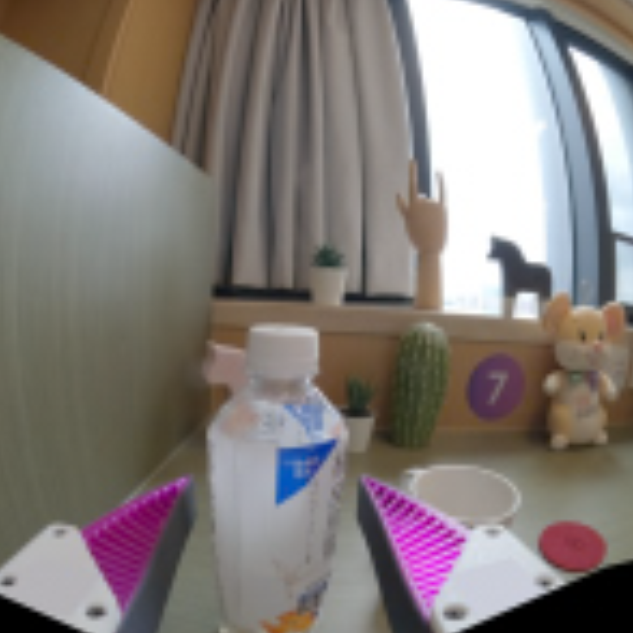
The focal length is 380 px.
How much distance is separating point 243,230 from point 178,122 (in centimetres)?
45.0

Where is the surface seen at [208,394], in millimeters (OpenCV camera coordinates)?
(-183, 132, 618)

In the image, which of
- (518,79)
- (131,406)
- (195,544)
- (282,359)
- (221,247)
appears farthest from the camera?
(518,79)

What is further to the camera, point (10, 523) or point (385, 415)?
point (385, 415)

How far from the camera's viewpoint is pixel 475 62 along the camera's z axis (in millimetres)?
1120

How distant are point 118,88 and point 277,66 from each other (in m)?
0.445

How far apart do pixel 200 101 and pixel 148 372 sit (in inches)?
34.80

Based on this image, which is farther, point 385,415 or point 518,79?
point 518,79

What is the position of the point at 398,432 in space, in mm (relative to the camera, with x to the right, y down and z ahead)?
(127, 174, 546)

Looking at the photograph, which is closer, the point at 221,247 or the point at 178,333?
the point at 178,333

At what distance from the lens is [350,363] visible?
0.614 meters

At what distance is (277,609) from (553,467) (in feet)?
1.618

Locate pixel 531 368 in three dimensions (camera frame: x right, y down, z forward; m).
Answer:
(0.393, 0.087, 0.596)

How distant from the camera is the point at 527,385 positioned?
23.60 inches

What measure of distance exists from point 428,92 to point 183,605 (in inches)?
57.67

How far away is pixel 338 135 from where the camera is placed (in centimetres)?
87.5

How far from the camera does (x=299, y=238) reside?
88.1cm

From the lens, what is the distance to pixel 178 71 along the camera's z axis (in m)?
0.923

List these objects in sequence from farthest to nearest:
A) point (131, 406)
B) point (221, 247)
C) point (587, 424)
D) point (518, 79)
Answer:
point (518, 79) → point (221, 247) → point (587, 424) → point (131, 406)

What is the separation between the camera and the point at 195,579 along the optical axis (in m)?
0.240

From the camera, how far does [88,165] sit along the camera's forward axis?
255mm

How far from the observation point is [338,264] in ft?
2.025

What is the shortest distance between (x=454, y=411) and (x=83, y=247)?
1.950ft
